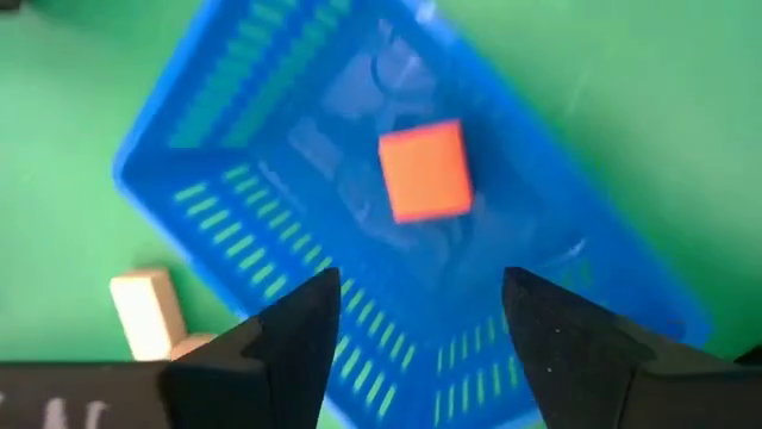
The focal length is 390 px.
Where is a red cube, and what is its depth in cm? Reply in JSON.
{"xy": [425, 169], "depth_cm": 14.1}
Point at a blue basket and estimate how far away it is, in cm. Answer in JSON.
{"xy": [239, 179], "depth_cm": 17.4}
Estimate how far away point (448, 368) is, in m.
0.170
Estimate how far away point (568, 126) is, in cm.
13.9
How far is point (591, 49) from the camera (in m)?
0.130
